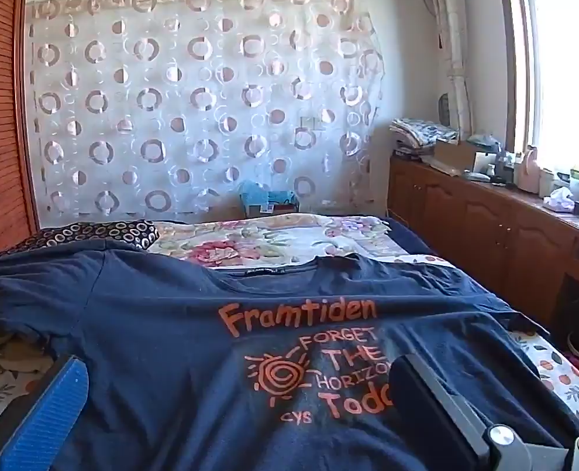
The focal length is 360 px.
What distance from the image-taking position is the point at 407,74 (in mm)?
2263

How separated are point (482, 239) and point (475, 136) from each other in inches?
29.77

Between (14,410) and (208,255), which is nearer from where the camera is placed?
(14,410)

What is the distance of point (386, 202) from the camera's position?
249.5 cm

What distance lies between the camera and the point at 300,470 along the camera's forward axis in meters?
0.227

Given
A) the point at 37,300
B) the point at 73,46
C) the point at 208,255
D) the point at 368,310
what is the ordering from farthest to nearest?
1. the point at 73,46
2. the point at 208,255
3. the point at 368,310
4. the point at 37,300

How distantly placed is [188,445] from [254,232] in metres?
1.246

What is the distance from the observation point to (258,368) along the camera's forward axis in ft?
1.121

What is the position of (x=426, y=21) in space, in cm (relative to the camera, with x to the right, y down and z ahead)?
(104.2, -154.0, 216.6)

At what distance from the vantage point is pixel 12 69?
87.8cm

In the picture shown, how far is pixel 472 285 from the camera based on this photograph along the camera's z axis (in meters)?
0.546

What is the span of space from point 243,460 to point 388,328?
0.248m

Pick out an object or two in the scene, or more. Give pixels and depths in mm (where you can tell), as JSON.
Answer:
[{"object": "navy T-shirt", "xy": [188, 393], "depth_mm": 291}, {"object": "cluttered wooden cabinet", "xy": [510, 229], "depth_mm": 1435}, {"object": "orange-patterned sheet", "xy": [568, 381]}]

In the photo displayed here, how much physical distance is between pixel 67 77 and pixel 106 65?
25.3 cm

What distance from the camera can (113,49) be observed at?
1729 mm

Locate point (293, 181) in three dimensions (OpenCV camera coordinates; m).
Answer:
(0.031, -0.342, 2.281)

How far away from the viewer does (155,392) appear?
0.935 feet

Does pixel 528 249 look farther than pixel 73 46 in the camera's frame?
No
